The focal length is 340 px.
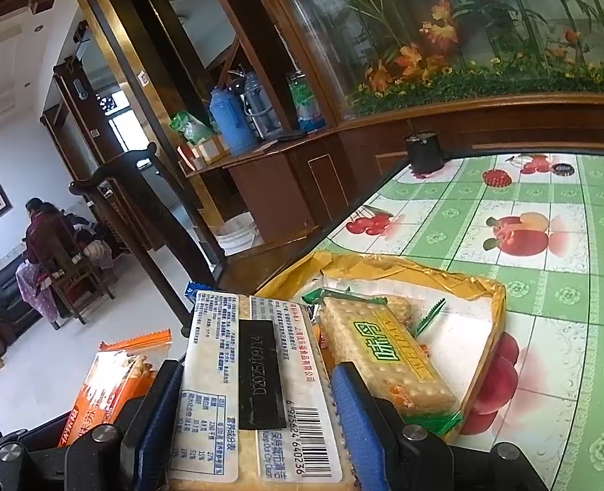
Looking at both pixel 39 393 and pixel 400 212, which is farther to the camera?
pixel 39 393

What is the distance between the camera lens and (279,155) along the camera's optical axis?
1.446m

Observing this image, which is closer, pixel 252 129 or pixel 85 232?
pixel 252 129

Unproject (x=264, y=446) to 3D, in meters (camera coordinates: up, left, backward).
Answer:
(-0.055, 0.009, -0.081)

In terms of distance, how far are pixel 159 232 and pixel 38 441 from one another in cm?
87.2

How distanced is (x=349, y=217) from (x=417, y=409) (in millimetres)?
338

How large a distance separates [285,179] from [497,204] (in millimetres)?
1205

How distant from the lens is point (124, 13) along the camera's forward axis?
1.564 meters

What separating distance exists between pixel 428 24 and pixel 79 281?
3.270 m

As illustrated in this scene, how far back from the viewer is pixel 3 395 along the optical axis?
1.920 m

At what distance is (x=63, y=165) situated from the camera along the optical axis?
3.913m

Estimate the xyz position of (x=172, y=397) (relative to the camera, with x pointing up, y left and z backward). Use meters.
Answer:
(-0.044, 0.037, -0.085)

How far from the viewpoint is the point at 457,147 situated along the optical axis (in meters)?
1.115

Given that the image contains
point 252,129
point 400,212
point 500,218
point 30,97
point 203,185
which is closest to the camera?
point 500,218

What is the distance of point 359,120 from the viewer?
1.291 metres

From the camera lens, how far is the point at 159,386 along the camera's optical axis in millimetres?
85

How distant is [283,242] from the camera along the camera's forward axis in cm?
117.4
